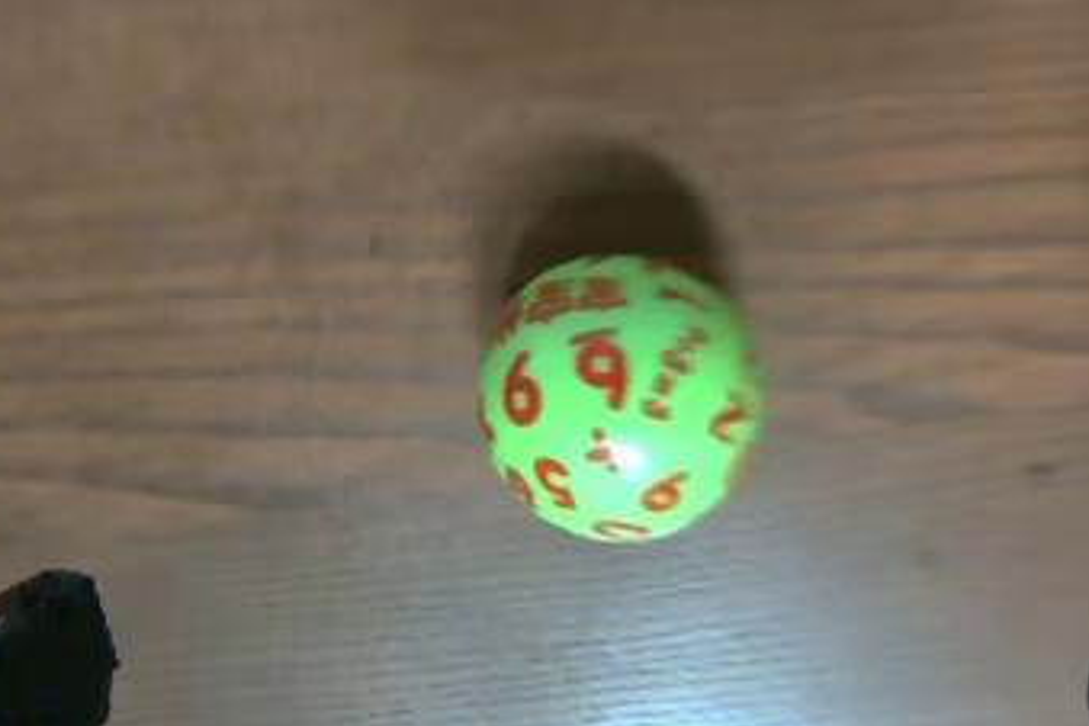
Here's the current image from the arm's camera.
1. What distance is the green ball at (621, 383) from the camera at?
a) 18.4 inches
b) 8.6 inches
b)
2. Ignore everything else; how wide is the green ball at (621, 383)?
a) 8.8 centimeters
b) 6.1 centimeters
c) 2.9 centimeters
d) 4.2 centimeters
b)
